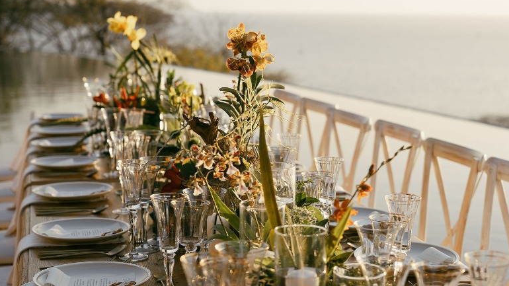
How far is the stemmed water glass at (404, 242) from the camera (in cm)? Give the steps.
Edges: (413, 193), (400, 253)
True span ≈ 15.1 cm
Span in pixels = √((413 - 400)² + (253 - 193)²) = 61 px
Focal length ≈ 720 px
Depth = focal length × true span / span in pixels = 720 × 15.1 / 61 = 178.2 cm
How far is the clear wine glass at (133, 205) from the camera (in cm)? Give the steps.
Edges: (130, 159), (135, 262)
True span ≈ 27.6 cm
Span in pixels = √((135 - 130)² + (262 - 159)²) = 103 px
Depth = focal length × true span / span in pixels = 720 × 27.6 / 103 = 192.9 cm
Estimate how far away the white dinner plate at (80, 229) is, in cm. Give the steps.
Edges: (32, 231), (129, 227)
True span ≈ 30.4 cm
Span in pixels = √((129 - 32)² + (231 - 227)²) = 97 px
Depth = focal length × true span / span in pixels = 720 × 30.4 / 97 = 225.6 cm
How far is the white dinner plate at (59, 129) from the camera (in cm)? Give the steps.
Edges: (30, 131), (89, 129)
True span ≈ 35.0 cm
Span in pixels = √((89 - 30)² + (131 - 129)²) = 59 px
Depth = focal length × true span / span in pixels = 720 × 35.0 / 59 = 427.1 cm
